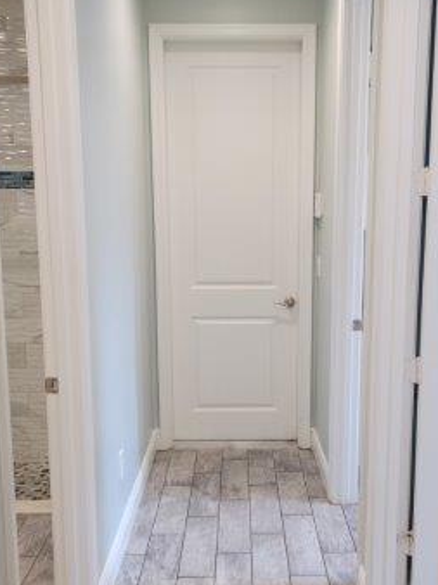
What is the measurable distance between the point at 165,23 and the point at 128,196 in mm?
1142

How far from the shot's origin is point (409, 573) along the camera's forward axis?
7.35 feet

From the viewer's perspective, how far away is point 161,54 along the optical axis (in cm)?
384

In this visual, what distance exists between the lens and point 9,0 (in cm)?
346

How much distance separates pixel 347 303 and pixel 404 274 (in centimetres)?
100

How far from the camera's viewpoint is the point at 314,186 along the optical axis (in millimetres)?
3871

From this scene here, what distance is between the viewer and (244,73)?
3.90 metres

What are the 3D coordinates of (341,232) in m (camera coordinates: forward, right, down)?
(3.09, 0.55, -0.27)

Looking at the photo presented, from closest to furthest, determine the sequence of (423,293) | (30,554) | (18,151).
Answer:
(423,293) < (30,554) < (18,151)

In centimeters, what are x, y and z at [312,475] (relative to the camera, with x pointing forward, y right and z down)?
(366, 51, 99)

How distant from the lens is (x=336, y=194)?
10.2ft

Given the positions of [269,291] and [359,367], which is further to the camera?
[269,291]

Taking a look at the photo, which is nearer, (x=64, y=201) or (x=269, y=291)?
(x=64, y=201)

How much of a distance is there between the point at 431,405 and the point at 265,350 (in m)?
1.99

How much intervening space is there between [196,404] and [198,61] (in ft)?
6.41

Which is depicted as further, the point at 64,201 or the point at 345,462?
the point at 345,462

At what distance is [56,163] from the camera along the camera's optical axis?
2.10m

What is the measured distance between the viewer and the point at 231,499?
11.1ft

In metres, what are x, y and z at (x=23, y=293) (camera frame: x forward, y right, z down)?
(3.59, -0.99, 0.01)

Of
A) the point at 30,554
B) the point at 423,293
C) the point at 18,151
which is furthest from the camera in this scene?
the point at 18,151

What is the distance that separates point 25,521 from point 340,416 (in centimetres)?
154

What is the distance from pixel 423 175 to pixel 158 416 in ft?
8.21

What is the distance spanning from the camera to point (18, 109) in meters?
3.51
